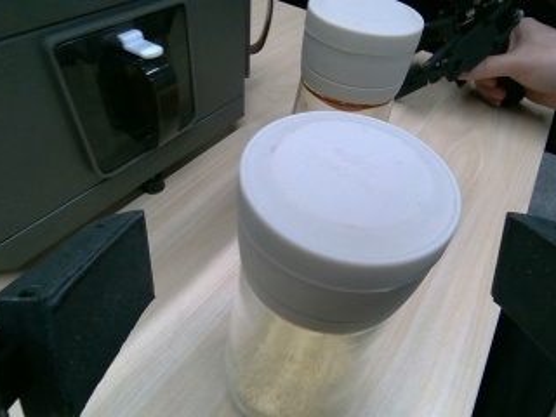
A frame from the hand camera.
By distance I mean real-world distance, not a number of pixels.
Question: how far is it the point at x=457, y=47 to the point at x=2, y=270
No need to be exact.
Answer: 0.40 metres

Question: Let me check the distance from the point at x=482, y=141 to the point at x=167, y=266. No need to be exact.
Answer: 0.32 metres

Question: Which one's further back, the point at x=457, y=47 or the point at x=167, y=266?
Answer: the point at x=457, y=47

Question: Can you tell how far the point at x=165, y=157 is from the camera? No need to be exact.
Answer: 0.28 metres

